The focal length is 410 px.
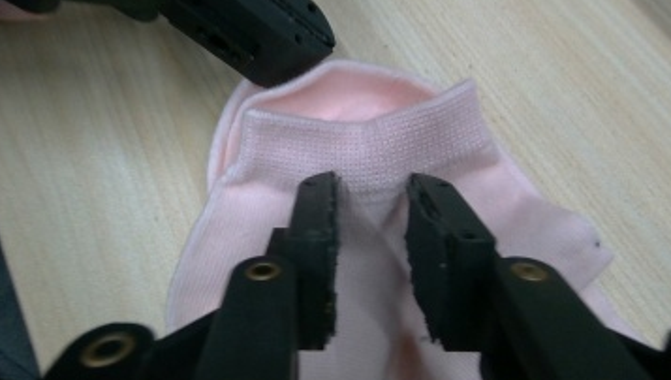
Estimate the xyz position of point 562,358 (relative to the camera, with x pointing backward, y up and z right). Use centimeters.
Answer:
(-4.8, -2.0, 2.7)

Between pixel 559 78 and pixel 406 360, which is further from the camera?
pixel 559 78

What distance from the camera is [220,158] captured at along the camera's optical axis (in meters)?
0.122

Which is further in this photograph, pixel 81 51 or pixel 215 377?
pixel 81 51

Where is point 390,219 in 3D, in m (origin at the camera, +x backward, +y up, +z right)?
(-0.094, -0.007, 0.013)

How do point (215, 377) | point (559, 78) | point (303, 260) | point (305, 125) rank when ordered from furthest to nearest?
point (559, 78) → point (305, 125) → point (303, 260) → point (215, 377)

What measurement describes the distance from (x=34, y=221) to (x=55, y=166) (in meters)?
0.018

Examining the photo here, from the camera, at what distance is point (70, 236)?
12.1 cm

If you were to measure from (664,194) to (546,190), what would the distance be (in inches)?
1.35

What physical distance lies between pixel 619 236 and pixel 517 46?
2.62 inches

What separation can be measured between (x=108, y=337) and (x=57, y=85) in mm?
113

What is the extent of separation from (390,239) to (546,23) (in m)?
0.098

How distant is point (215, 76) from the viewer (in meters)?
0.134

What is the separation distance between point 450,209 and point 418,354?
47 mm

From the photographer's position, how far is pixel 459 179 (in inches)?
3.81

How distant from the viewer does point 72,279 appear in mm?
118

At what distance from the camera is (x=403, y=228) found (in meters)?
0.095

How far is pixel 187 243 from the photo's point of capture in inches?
4.57

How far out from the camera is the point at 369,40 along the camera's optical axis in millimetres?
136

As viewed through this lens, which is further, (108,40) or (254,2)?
(108,40)

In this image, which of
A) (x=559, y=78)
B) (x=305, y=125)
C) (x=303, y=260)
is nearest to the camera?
(x=303, y=260)

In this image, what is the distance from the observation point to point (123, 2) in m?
0.093

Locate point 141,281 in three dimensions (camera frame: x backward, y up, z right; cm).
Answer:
(-11.7, -2.6, -5.5)
